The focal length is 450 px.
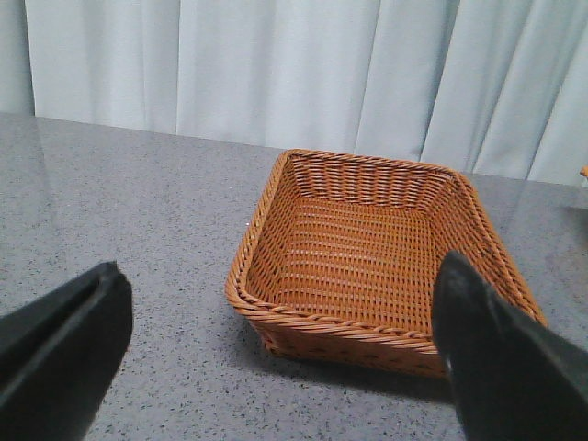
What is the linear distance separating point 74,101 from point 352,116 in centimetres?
48.1

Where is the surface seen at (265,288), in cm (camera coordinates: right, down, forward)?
(-2.6, 7.7, 39.6)

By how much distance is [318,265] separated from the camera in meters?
0.467

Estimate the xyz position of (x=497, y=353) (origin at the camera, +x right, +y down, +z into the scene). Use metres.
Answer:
(0.036, 0.027, 0.080)

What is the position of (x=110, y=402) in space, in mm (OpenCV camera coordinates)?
(-128, 141, 316)

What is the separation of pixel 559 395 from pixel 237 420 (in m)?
0.288

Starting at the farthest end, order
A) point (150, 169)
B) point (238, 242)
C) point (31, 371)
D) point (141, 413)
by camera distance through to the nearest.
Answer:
point (150, 169) > point (238, 242) > point (141, 413) > point (31, 371)

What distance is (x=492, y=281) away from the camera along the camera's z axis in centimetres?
40.6

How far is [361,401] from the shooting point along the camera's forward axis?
33.8cm

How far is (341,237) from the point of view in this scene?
1.723ft

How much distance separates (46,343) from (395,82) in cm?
71.7

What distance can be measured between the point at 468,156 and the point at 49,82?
2.385 feet

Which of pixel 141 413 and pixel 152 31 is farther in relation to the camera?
pixel 152 31

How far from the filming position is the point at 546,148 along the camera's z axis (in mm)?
760

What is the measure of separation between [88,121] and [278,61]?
1.172 feet

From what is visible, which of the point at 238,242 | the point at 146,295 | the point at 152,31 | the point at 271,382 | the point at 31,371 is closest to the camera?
the point at 31,371

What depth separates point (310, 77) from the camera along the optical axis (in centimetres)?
74.4

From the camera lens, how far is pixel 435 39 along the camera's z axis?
2.271 feet

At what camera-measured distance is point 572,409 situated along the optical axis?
0.209ft

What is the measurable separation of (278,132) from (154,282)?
0.423 m

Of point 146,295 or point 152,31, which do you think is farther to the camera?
point 152,31

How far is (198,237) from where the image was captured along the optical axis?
1.684 feet

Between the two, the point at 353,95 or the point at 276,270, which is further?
the point at 353,95
